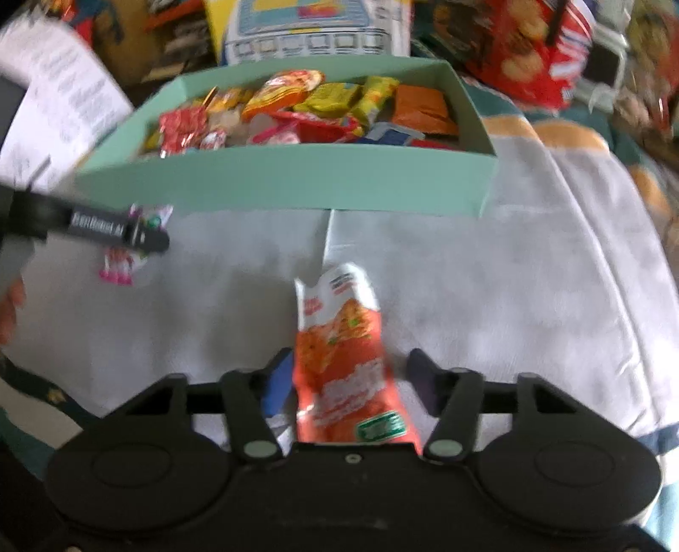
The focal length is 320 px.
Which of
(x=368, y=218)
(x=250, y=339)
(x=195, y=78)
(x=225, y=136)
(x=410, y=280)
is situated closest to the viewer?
(x=250, y=339)

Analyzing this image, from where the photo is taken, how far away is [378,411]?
0.12 m

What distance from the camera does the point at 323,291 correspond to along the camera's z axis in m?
0.19

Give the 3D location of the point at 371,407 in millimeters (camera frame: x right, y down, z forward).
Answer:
(8, 54, 125)

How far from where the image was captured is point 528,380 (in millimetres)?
78

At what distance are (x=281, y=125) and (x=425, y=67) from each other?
22.5 cm

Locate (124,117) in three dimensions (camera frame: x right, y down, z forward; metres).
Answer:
(-0.465, -0.332, 0.455)

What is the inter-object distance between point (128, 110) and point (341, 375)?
0.69 m

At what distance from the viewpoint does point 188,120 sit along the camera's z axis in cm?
29.5

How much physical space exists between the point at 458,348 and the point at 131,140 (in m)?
0.41

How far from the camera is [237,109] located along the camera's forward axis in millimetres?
330

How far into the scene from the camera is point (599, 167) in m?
0.28

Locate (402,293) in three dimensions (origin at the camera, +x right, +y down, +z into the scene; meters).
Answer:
(0.032, 0.009, 0.197)

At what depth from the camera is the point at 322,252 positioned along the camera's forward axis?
21.8 centimetres

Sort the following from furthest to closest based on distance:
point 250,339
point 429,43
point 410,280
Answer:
point 429,43, point 410,280, point 250,339

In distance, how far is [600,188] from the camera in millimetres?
263

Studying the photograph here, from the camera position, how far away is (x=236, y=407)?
0.230 ft

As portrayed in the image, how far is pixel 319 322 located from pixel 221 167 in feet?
0.46

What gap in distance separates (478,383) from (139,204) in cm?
30.7

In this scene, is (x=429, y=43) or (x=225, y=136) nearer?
(x=225, y=136)

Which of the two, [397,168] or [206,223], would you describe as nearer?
[397,168]

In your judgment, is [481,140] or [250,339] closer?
[250,339]

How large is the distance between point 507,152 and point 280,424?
0.32 metres
